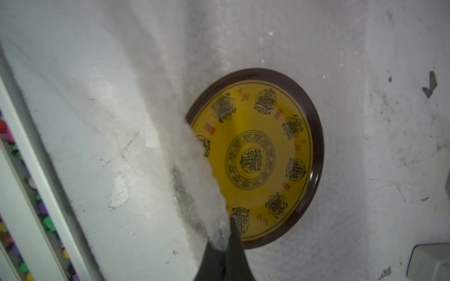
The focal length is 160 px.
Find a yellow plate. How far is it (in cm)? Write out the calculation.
Location: (253, 120)
Edge pixels: (232, 73), (297, 219)
Size in pixels = √((297 − 232)² + (219 − 73)²) = 160 px
Physical size ≈ 16.1 cm
Distance from the camera = focal length × physical size ÷ size in pixels = 160 × 16.1 ÷ 160 = 16.1 cm
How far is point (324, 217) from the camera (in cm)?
20.1
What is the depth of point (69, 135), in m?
0.128
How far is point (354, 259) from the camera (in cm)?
22.2
